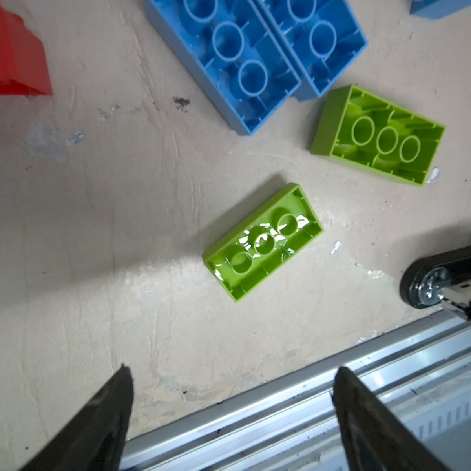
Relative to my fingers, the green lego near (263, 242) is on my right.
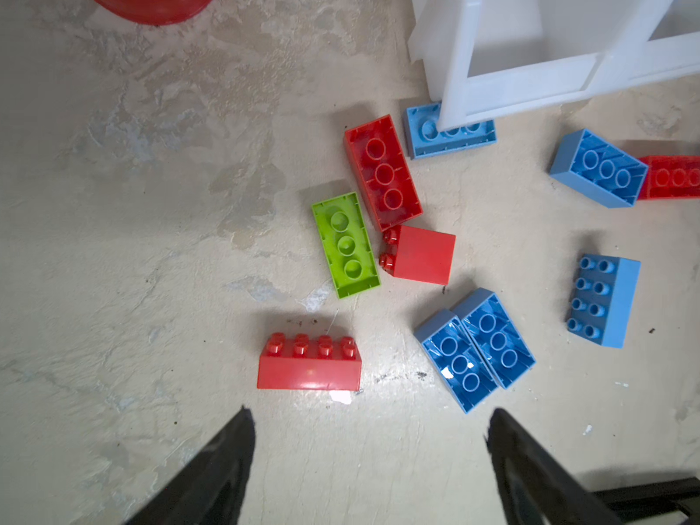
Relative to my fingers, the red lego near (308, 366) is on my left.
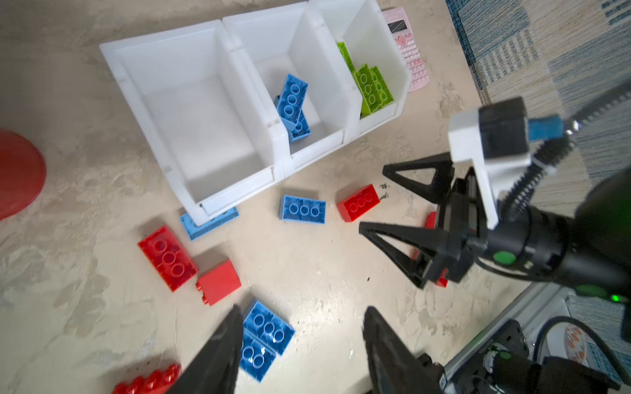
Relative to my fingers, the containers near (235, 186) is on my left.
